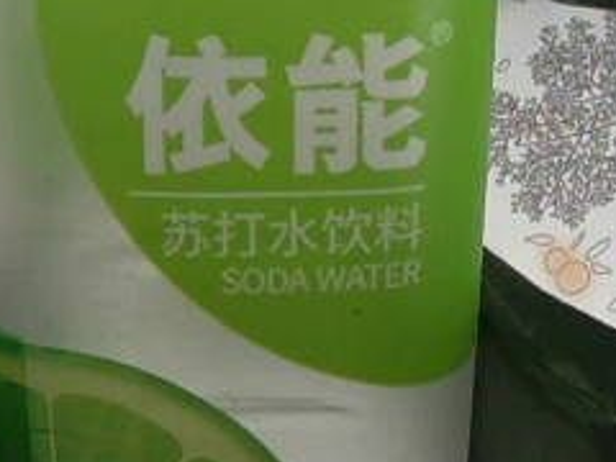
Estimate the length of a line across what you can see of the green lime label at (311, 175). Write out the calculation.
Physical size ≈ 3.7 cm
Edge pixels: (92, 181), (482, 172)
Size in the image = sqrt((482 - 92)^2 + (181 - 172)^2) = 390 px
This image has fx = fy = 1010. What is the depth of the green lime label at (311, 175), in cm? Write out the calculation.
Distance = focal length * physical size / size in the image = 1010 * 3.7 / 390 = 9.6 cm
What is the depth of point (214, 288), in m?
0.09
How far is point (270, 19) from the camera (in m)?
0.09
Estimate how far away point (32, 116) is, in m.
0.09
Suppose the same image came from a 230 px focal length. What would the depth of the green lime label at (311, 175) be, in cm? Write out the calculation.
Distance = focal length * physical size / size in the image = 230 * 3.7 / 390 = 2.2 cm
